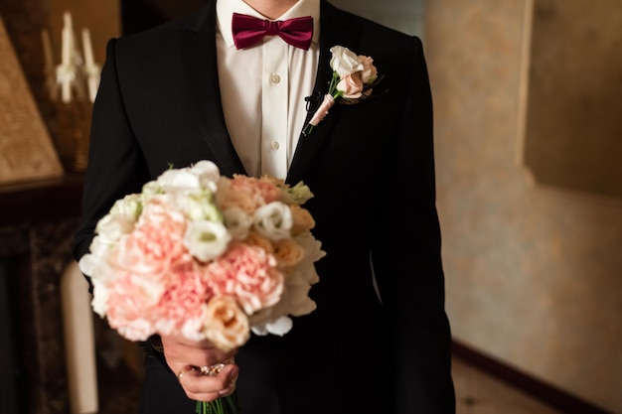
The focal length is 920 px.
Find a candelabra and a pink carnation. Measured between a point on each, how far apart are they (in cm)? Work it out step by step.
Candelabra: at (72, 93), depth ≈ 227.3 cm
Pink carnation: at (152, 242), depth ≈ 96.2 cm
Gap in the image plane ≈ 53.0 cm
Depth gap = 227.3 − 96.2 = 131.1 cm
Straight-line distance = √(gap in the image plane² + depth gap²) = √(53.0² + 131.1²) = 141.4 cm
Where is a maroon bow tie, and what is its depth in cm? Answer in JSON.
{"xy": [271, 28], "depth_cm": 121.8}
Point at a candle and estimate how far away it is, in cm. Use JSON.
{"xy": [66, 60], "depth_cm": 222.3}
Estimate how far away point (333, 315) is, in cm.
126.2
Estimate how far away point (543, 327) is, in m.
2.660
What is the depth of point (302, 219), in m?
1.025
